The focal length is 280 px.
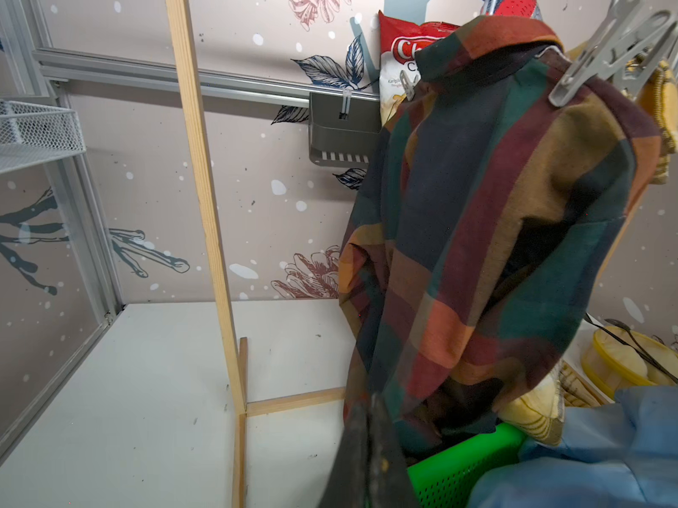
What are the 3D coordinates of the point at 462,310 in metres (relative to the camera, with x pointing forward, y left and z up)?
(0.210, -0.094, -0.040)

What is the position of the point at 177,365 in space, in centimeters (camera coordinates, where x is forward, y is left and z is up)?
(51.2, 27.0, -17.7)

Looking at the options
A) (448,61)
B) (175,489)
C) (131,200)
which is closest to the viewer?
(448,61)

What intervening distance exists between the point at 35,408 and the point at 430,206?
0.649m

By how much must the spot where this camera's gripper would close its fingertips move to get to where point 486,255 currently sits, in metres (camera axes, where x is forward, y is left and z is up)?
(0.084, -0.089, 0.048)

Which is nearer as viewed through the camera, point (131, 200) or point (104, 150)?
point (104, 150)

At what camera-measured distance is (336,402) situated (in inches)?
18.12

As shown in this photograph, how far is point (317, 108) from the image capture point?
1.647 ft

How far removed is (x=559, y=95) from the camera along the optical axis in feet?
0.516

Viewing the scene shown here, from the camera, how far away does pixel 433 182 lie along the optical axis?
266mm

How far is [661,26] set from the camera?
127mm

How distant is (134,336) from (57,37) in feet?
1.524

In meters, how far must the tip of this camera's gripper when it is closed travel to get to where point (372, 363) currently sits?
0.305

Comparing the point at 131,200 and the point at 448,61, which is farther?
the point at 131,200

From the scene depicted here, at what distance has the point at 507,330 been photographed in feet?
0.645

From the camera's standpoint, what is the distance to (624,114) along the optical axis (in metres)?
0.126

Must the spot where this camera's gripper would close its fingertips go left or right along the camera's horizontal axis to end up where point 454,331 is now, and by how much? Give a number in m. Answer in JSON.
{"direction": "right", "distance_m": 0.084}

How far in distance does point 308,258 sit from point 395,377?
1.471 ft

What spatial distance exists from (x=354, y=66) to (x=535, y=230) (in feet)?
1.643

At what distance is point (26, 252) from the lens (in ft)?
1.584

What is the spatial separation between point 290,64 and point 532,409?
601mm

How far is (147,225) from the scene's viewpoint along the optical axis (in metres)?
0.619

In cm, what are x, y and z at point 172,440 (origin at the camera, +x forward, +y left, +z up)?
(40.8, 22.1, -23.5)

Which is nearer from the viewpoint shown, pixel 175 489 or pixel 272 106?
pixel 175 489

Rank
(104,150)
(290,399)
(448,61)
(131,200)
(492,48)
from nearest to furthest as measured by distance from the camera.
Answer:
1. (492,48)
2. (448,61)
3. (290,399)
4. (104,150)
5. (131,200)

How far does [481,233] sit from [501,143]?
0.057 metres

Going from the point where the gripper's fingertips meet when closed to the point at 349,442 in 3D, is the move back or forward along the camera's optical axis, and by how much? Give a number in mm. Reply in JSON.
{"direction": "back", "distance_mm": 22}
